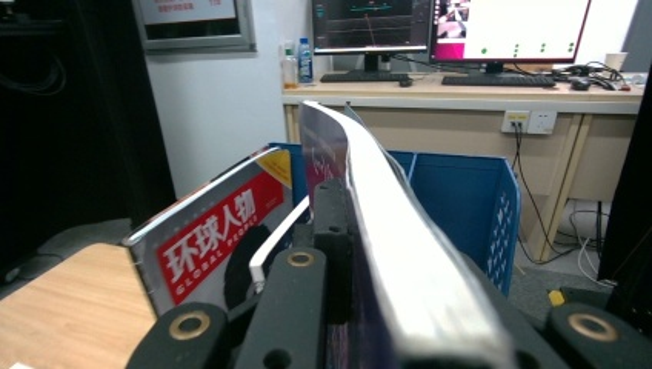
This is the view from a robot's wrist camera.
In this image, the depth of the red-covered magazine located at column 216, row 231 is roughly 28.4 cm.
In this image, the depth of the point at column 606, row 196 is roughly 131.8 cm.
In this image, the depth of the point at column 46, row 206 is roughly 146.3 cm.
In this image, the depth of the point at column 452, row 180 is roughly 33.7 cm.
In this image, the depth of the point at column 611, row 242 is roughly 109.5 cm.
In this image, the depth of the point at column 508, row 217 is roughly 27.5 cm.
